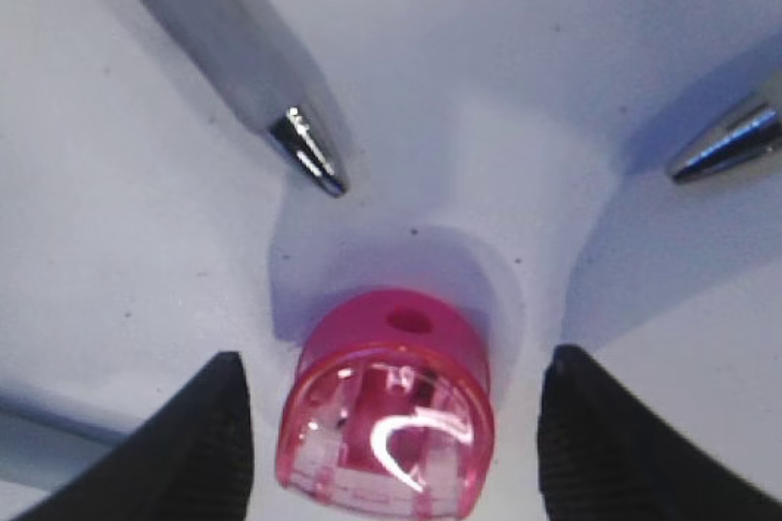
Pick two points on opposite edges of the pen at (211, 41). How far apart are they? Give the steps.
Physical size ≈ 1.1 cm
Edges: (191, 58), (247, 11)
Size in pixels = √((247 - 191)² + (58 - 11)²) = 73 px
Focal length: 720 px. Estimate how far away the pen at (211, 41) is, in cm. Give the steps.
Distance = focal length × physical size / size in pixels = 720 × 1.1 / 73 = 10.8 cm
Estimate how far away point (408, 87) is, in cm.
11.4
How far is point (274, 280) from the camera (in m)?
0.131
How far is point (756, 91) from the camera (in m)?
0.106
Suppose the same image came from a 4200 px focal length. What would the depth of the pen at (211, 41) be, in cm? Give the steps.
Distance = focal length × physical size / size in pixels = 4200 × 1.1 / 73 = 63.3 cm
